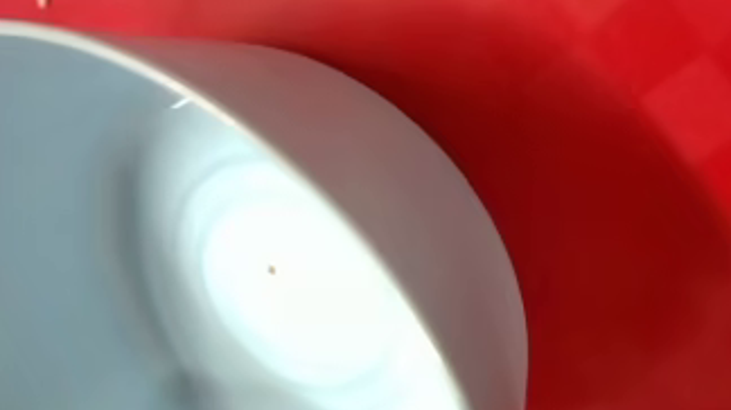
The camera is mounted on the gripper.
[INFO] pixel column 292, row 336 or pixel column 547, row 107 in front: pixel column 547, row 107
[INFO] pixel column 41, row 84 camera depth (centimeters): 12.2
[INFO] est. distance pixel column 50, row 203 to pixel column 459, row 158 (centimeters): 7.5
[INFO] measured depth of pixel column 222, row 237 (centimeters): 14.7
[INFO] distance pixel column 547, row 107 to pixel column 292, row 336 (centimeters): 7.1
[INFO] viewer distance to pixel column 508, row 1 (centimeters): 10.8
